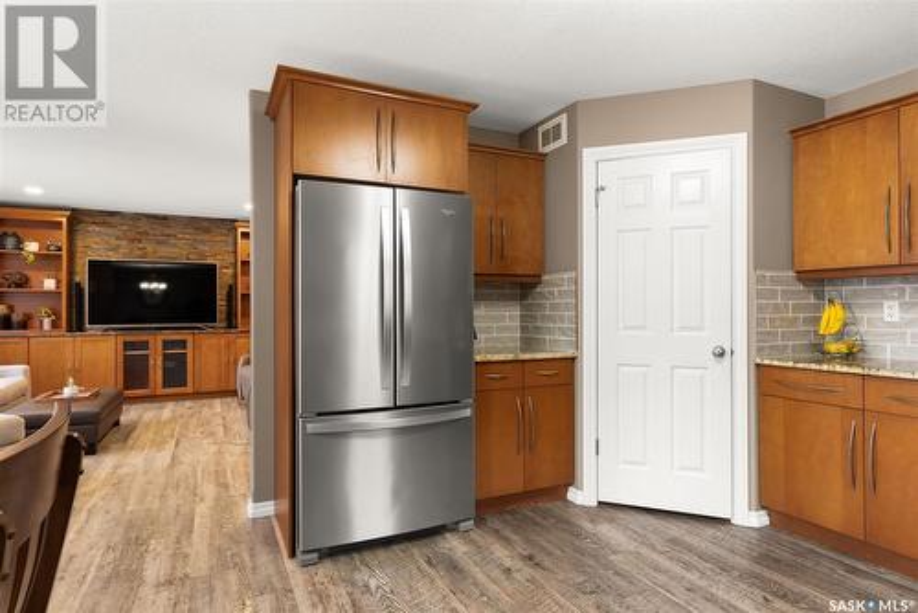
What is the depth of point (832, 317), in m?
3.094
